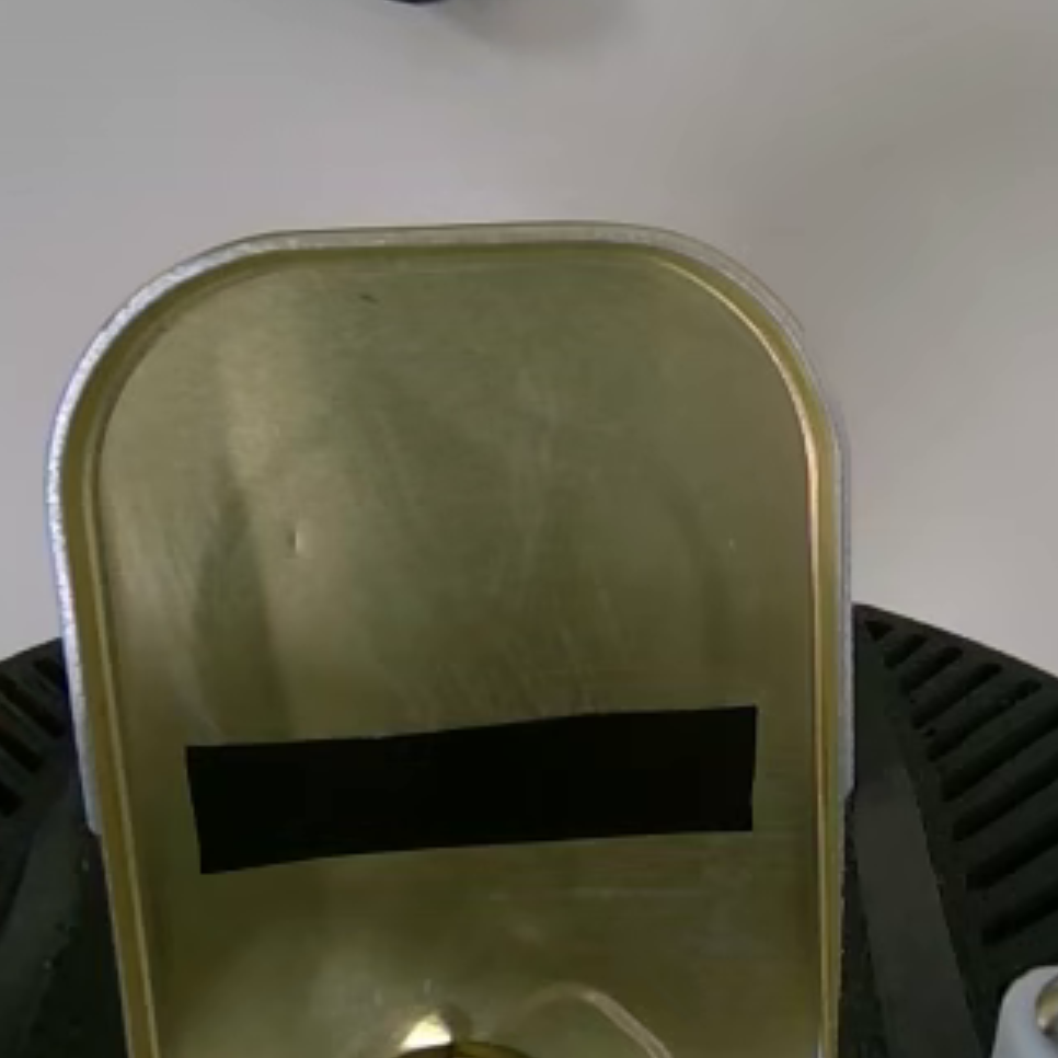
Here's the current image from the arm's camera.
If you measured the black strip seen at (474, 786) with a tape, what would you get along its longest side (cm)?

roughly 4.0 centimetres

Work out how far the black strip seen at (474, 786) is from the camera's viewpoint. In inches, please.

roughly 3.6 inches

